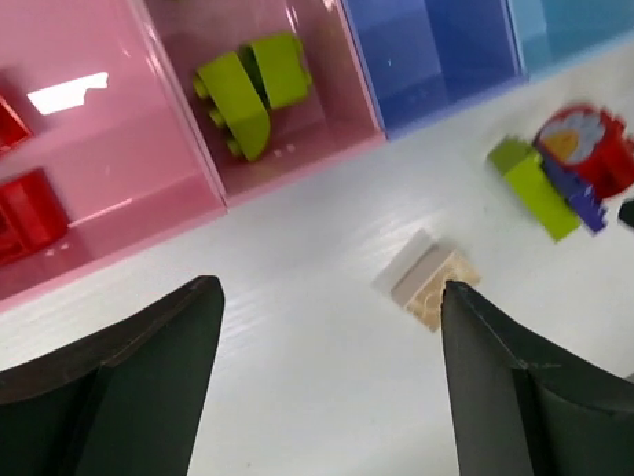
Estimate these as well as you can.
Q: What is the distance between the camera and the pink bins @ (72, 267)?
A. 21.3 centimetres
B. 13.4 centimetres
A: A
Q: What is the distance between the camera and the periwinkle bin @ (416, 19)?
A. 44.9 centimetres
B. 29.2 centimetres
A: B
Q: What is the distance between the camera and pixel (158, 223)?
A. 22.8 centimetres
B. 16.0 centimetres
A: A
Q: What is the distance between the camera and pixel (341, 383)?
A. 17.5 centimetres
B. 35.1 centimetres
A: B
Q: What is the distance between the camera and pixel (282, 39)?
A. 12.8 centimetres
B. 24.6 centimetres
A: B
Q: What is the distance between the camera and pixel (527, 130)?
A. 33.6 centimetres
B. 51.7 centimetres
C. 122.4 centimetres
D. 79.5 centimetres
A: A
